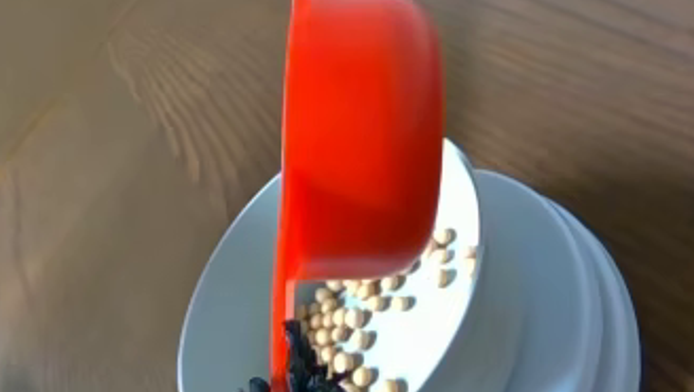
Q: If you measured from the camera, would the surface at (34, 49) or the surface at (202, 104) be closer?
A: the surface at (202, 104)
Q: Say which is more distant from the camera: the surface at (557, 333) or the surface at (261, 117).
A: the surface at (261, 117)
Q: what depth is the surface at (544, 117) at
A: 31.4 cm
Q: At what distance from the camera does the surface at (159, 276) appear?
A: 45.1 cm
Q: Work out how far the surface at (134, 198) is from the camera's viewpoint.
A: 55.3 cm
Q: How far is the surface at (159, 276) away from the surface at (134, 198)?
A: 12.4 cm
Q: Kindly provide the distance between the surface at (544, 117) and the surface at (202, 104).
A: 33.1 cm
